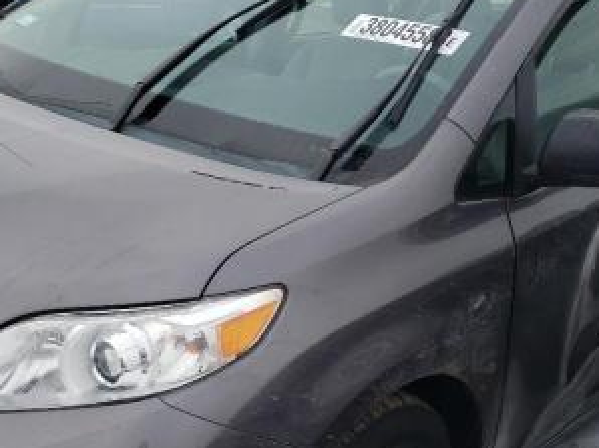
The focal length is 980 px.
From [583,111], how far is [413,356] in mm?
894

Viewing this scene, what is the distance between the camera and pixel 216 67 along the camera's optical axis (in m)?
2.56

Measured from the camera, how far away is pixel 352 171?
218 cm

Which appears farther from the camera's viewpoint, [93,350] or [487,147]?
[487,147]

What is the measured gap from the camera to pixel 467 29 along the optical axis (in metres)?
2.51

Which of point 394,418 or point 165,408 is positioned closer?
point 165,408

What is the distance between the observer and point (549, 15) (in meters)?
2.54

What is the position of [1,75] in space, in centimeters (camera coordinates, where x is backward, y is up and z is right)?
(-271, 42, -84)

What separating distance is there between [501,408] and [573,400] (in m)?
0.50

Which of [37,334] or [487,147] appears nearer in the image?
[37,334]

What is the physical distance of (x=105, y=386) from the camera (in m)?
1.69

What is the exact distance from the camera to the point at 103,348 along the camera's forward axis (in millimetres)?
1711

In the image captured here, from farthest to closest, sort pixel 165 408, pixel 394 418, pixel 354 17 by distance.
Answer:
pixel 354 17
pixel 394 418
pixel 165 408

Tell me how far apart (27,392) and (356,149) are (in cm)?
94

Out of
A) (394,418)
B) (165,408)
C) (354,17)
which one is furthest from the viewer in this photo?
(354,17)

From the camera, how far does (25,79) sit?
8.72 feet

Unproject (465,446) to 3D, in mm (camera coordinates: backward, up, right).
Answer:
(-2416, -546, 404)

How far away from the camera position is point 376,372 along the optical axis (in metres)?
1.94

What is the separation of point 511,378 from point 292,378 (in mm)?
854

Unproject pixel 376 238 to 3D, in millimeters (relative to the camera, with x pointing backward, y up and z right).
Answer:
(-2031, -29, 158)

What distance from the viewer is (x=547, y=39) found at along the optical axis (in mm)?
2539

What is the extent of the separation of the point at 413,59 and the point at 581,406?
120 cm

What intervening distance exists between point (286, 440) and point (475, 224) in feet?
2.53
